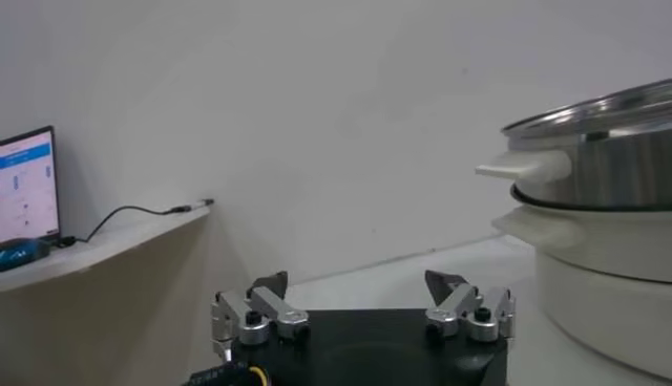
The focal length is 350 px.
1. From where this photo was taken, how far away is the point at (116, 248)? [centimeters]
47 cm
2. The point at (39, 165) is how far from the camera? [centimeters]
74 cm
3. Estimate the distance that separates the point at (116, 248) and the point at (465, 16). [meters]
0.68 m
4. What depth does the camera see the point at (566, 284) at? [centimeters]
32 cm
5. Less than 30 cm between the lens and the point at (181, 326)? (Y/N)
N
